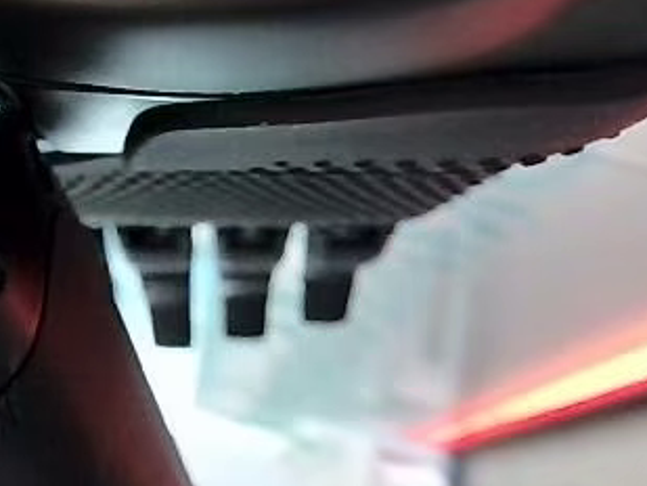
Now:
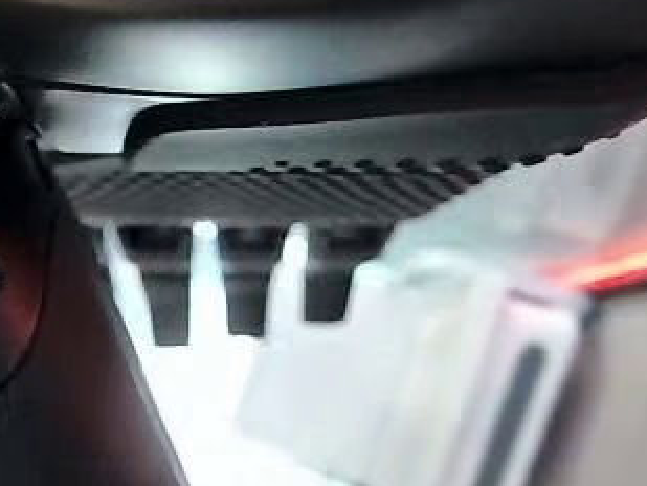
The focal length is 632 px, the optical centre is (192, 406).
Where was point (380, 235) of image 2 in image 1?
on the gripper
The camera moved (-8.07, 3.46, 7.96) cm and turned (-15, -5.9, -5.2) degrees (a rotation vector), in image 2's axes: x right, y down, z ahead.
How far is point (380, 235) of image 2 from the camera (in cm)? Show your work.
Same point in image 1: it moves with the camera, so can't triangulate
Estimated depth ~ 11.1 cm
